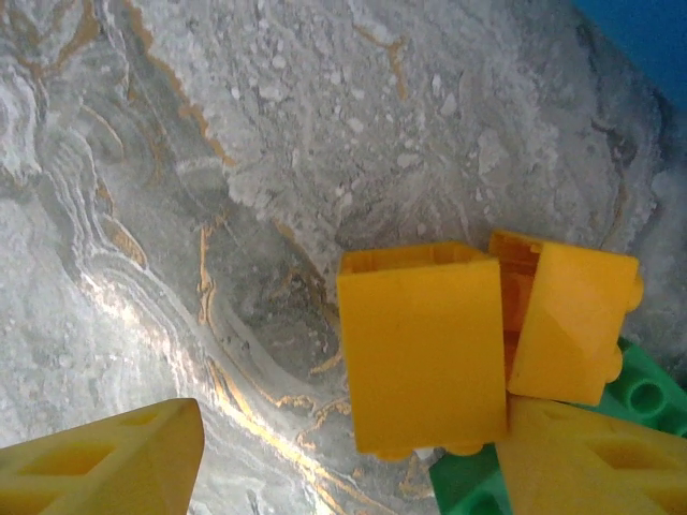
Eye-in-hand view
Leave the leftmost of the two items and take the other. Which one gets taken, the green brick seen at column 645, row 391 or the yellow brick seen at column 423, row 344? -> The green brick
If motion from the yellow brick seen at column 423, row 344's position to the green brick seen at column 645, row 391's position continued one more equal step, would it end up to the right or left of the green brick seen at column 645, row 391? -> Right
